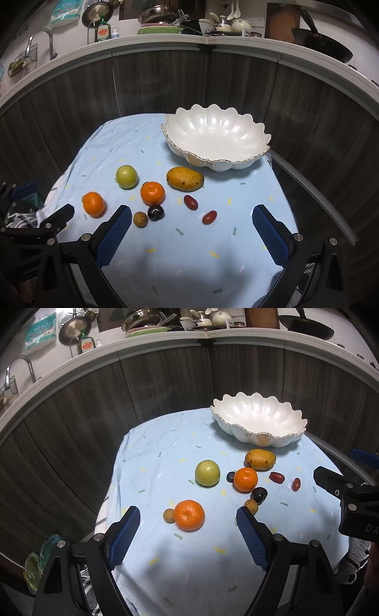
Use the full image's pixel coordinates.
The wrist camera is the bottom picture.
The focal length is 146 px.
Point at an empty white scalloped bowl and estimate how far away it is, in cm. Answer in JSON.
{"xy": [258, 414], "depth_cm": 43.6}
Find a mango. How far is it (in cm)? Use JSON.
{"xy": [260, 458], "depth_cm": 26.7}
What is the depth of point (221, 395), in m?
0.687
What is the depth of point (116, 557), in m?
0.063
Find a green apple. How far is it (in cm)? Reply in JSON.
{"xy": [207, 473], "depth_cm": 25.5}
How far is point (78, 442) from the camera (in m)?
0.412
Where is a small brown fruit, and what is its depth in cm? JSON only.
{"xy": [169, 515], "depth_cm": 22.5}
